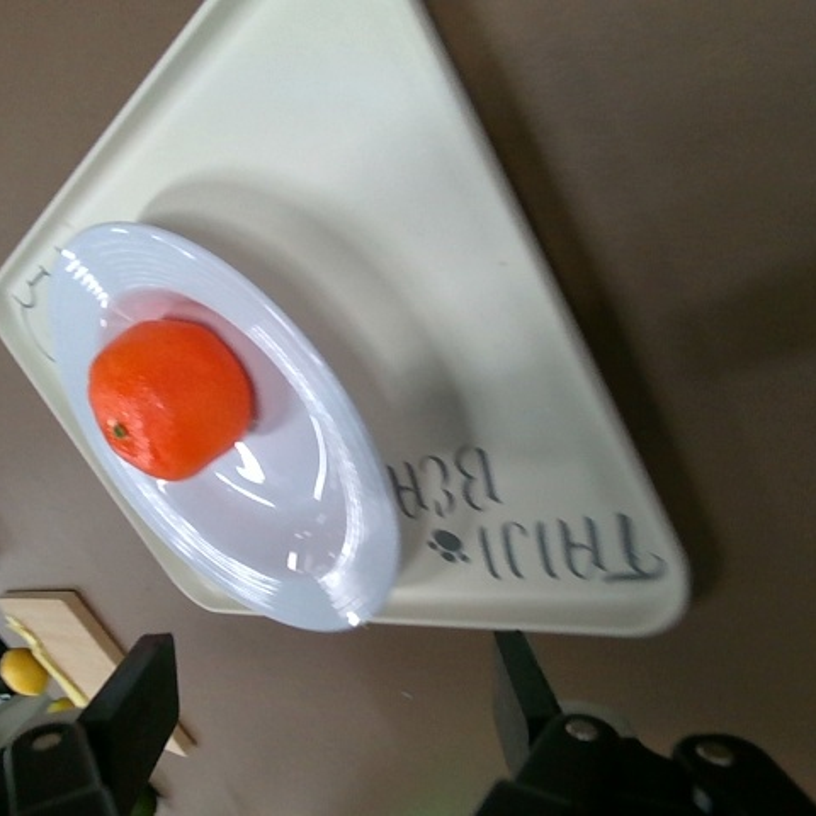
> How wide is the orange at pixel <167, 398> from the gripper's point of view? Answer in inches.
About 2.8 in.
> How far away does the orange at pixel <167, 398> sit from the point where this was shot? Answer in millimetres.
Roughly 278 mm from the viewpoint.
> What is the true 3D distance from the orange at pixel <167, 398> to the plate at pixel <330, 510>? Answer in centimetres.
My estimate is 9.9 cm.
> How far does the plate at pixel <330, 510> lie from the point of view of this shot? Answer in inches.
Estimated at 12.9 in.
